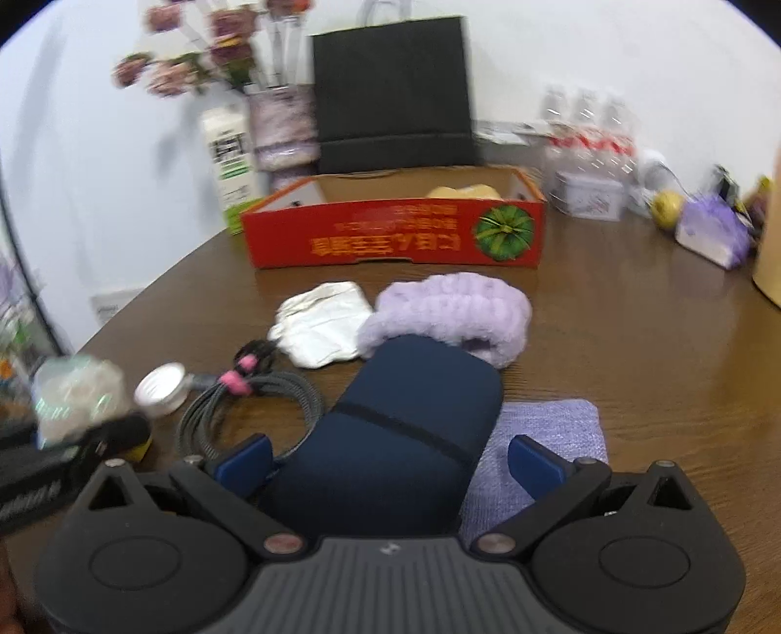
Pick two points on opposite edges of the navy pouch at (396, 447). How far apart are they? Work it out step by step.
True size ≈ 6.8 cm
Edges: (321, 419), (472, 475)
Size in the image = sqrt((472 - 321)^2 + (475 - 419)^2) = 161 px
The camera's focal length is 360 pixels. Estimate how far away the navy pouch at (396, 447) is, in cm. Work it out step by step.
Distance from the camera = focal length * true size / size in the image = 360 * 6.8 / 161 = 15.2 cm
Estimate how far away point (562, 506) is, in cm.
6.5
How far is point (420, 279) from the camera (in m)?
0.34
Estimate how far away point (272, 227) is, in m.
0.36
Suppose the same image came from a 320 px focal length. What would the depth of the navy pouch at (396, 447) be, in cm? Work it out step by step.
Distance from the camera = focal length * true size / size in the image = 320 * 6.8 / 161 = 13.5 cm
